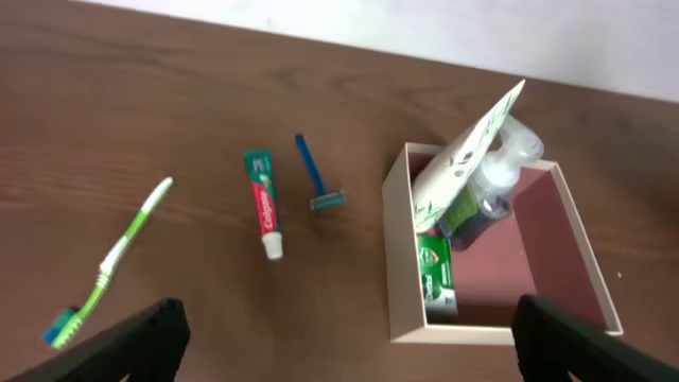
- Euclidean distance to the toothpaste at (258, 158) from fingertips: 36 cm
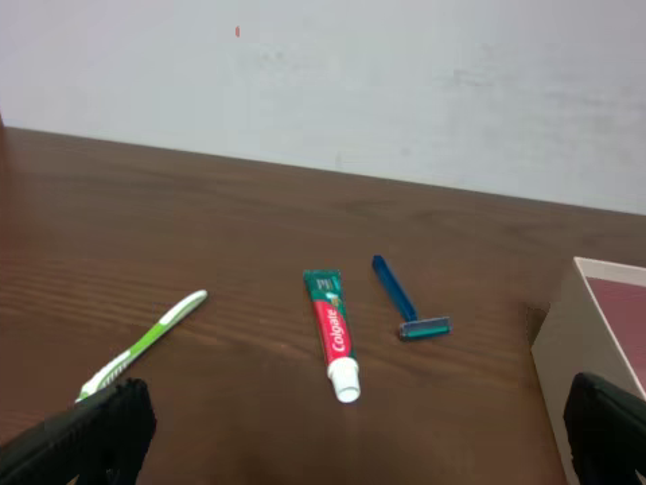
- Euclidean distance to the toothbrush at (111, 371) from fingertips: 26 cm
